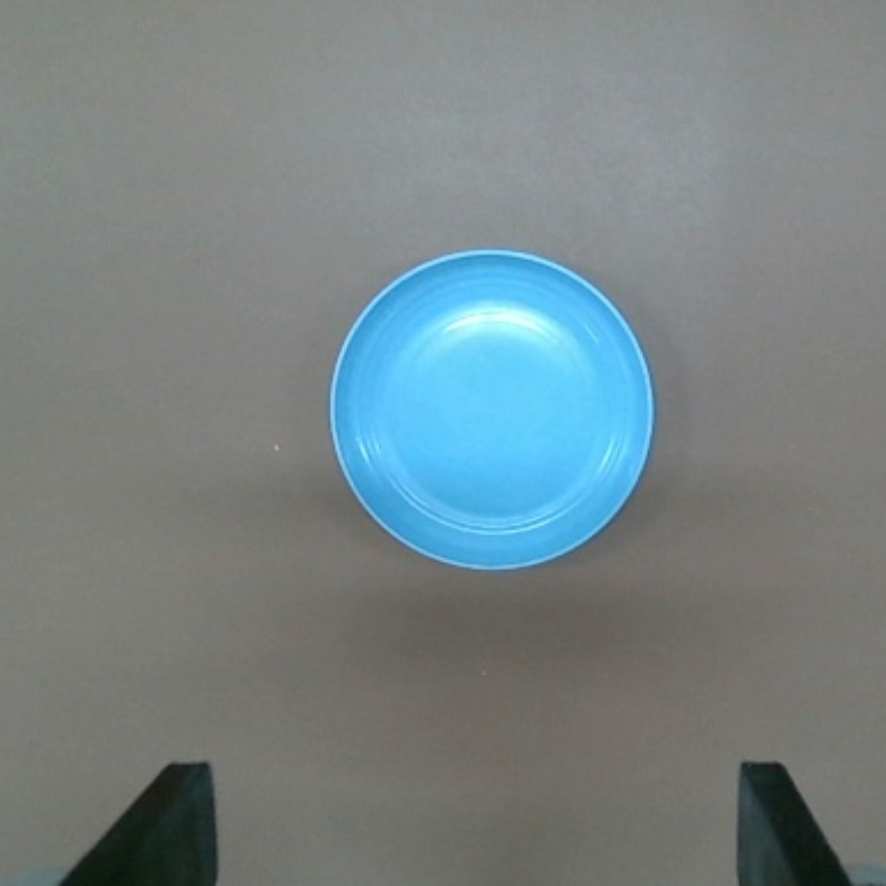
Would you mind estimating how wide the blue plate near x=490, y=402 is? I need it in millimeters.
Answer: around 196 millimeters
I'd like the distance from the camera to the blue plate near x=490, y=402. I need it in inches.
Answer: around 22.0 inches
